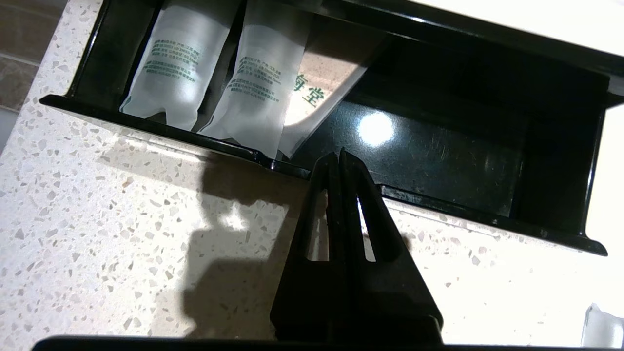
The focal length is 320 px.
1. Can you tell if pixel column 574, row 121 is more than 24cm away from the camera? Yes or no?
No
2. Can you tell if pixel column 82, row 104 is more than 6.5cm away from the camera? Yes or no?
Yes
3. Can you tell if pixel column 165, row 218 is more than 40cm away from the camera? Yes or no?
No
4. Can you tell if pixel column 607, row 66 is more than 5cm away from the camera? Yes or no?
Yes
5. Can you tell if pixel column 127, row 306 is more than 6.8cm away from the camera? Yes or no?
Yes
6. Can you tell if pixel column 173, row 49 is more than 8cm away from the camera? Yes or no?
Yes
